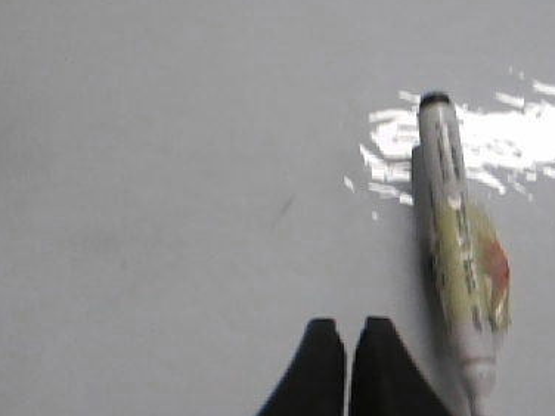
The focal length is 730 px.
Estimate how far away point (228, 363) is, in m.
0.274
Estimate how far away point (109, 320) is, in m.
0.280
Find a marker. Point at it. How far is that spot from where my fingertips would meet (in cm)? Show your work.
Where the fingertips would meet: pixel (346, 370), depth: about 11.6 cm
Marker: pixel (471, 267), depth: about 26.5 cm
Forward = object depth - fingertip depth = 26.5 - 11.6 = 14.9 cm
Right of the fingertips: about 4.5 cm
Down from the fingertips: about 0.5 cm
Distance = sqrt(forward^2 + right^2 + down^2) = sqrt(14.9^2 + 4.5^2 + 0.5^2) = 15.6 cm
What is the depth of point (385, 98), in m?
0.326
